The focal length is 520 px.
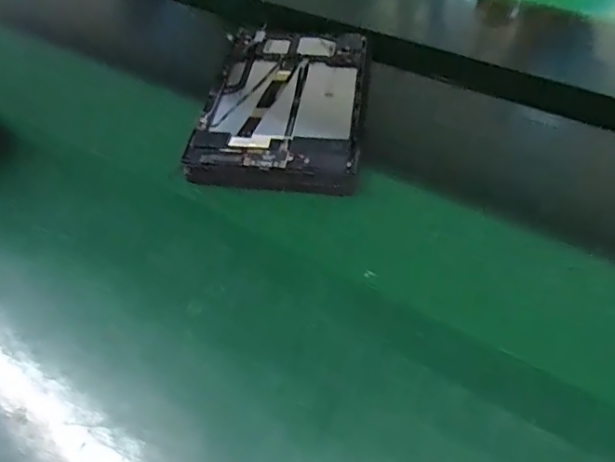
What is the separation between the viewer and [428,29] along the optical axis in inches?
38.31

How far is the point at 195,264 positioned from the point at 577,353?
27.7cm

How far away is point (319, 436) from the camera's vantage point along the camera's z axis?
0.322 m

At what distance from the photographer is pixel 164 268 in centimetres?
40.8

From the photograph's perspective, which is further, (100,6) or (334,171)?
(100,6)

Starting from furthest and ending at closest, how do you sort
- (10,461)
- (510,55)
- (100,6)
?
(100,6), (510,55), (10,461)

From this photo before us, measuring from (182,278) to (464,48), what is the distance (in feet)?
2.687

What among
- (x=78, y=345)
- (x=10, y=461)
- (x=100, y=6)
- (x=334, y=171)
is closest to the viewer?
(x=10, y=461)

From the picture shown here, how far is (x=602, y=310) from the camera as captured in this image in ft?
1.206

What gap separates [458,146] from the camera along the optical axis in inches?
24.46

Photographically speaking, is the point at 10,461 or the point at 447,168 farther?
the point at 447,168

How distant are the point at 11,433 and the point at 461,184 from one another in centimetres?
50.9

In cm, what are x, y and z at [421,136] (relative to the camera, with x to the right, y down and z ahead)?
(13.7, -11.3, 62.7)

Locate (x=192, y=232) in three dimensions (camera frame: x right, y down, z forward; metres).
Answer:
(-0.094, 0.001, 0.426)

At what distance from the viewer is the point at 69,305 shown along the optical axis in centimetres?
38.9

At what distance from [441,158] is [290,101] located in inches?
8.40

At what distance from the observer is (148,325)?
0.375 meters

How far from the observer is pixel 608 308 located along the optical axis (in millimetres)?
370

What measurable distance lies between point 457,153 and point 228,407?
42.5cm

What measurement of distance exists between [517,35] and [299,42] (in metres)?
0.755

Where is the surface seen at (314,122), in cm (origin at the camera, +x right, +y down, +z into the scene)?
(0.6, -10.2, 49.3)

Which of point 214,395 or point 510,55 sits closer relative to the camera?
point 214,395

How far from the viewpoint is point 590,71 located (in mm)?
1124
